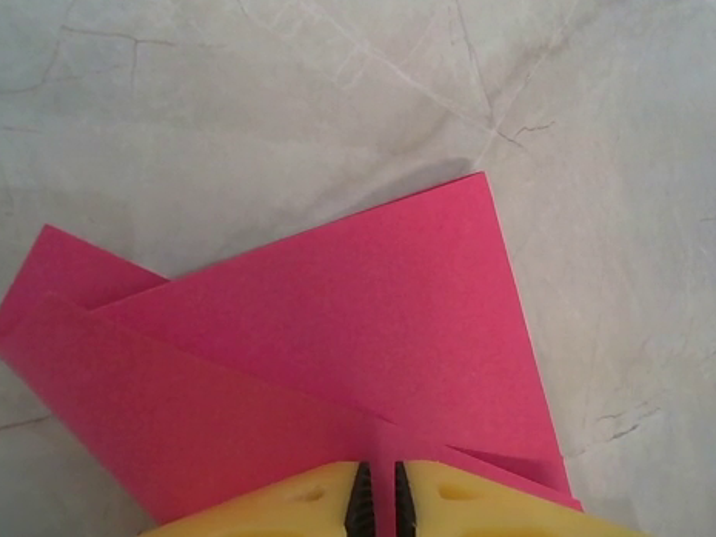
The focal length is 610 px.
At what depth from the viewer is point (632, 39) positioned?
12.8cm

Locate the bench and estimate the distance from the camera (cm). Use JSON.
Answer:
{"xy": [659, 76], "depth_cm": 13.2}

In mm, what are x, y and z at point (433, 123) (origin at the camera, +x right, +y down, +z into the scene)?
(13, -25, 102)

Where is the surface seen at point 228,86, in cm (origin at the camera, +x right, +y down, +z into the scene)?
(-1.8, -2.6, 8.5)

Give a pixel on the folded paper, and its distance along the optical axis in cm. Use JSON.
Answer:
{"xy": [336, 339], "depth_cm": 8.9}

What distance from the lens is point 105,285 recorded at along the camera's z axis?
0.251 feet

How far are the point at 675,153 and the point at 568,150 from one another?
35 millimetres

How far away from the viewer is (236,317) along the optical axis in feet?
0.270

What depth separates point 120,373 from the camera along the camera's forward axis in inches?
2.96

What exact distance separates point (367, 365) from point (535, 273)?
0.041m

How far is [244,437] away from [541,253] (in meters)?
0.065

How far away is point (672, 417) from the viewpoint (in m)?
0.134

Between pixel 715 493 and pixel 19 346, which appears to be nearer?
pixel 19 346

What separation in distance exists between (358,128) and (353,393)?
0.041m

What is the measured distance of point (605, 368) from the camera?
0.123 m

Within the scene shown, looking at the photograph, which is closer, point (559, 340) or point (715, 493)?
point (559, 340)

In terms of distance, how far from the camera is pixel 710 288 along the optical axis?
141 millimetres

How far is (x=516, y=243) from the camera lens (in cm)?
11.2

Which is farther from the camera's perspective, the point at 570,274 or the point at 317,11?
the point at 570,274
